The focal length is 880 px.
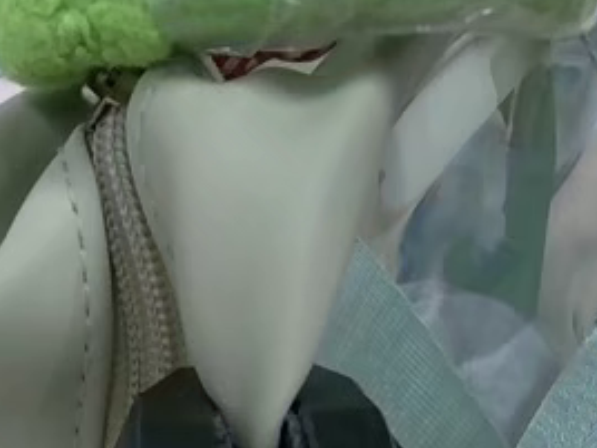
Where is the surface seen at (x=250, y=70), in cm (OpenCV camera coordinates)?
(-0.6, -1.7, 10.4)

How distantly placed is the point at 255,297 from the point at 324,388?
11 millimetres

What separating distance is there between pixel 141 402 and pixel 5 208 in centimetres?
3.8

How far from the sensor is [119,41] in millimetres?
100

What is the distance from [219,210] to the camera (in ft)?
0.299

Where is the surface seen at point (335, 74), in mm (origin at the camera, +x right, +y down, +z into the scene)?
(4, -17, 106)

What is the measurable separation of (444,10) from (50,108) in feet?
0.159

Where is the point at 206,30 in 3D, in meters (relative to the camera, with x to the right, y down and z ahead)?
(-0.010, -0.021, 0.099)

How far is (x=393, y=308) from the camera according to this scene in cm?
11.3

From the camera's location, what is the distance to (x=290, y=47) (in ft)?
0.341

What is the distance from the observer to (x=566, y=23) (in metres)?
0.121

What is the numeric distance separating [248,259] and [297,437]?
2.2 centimetres

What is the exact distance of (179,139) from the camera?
0.096 meters

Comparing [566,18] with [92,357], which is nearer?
[92,357]

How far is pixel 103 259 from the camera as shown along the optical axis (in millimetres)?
97

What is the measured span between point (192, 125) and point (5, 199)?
28 mm

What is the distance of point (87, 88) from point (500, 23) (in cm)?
5.1

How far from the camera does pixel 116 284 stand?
0.325 ft

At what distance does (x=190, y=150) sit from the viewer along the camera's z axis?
0.095m
